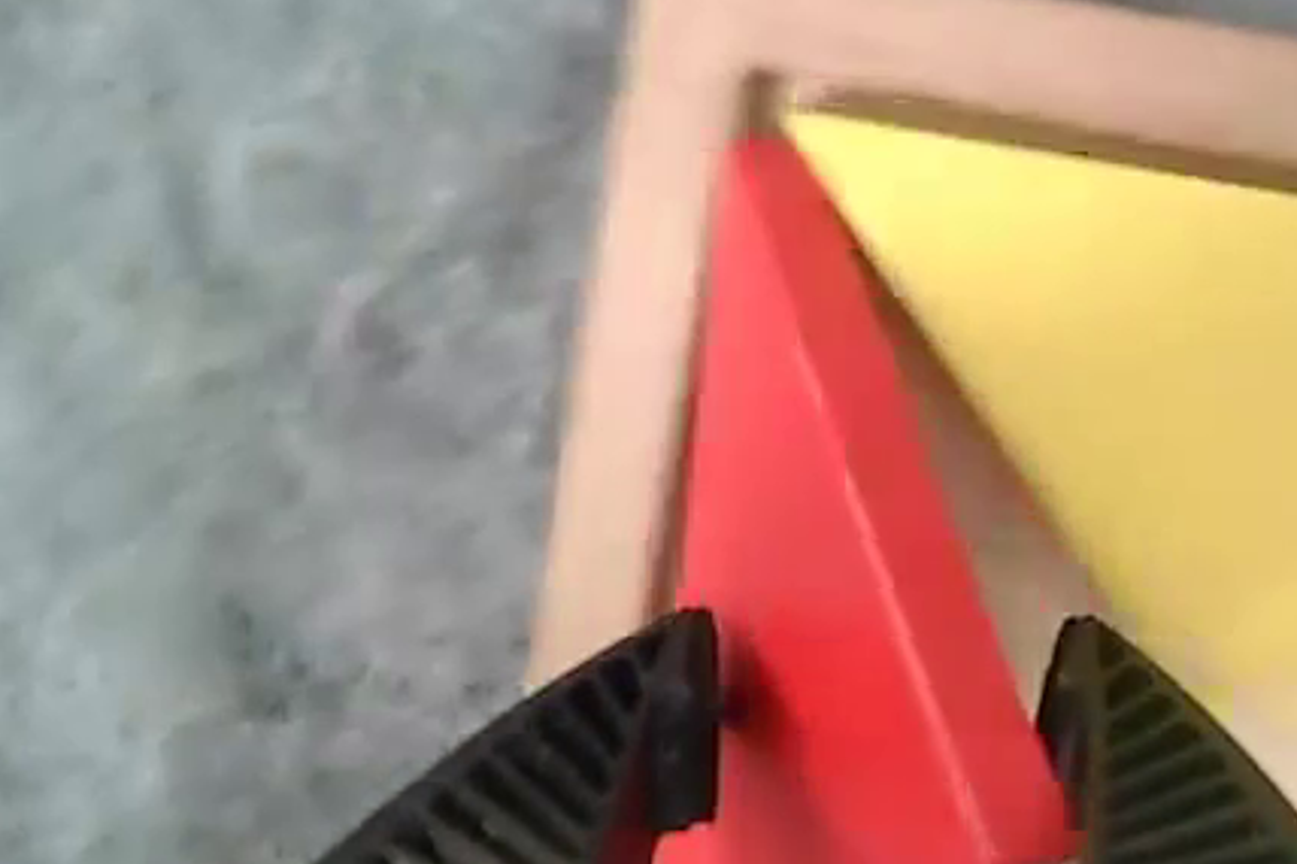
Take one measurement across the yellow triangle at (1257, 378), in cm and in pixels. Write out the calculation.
True size ≈ 4.4 cm
Endpoints: (1206, 674), (1289, 196)
Size in pixels = √((1289 - 1206)² + (674 - 196)²) = 485 px
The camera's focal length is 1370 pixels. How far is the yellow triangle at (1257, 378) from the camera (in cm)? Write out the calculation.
Depth = focal length × true size / size in pixels = 1370 × 4.4 / 485 = 12.4 cm
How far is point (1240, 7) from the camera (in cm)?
12.6
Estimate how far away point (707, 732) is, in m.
0.116
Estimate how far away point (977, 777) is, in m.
0.104
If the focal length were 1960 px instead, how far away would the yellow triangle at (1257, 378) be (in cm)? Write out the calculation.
Depth = focal length × true size / size in pixels = 1960 × 4.4 / 485 = 17.8 cm
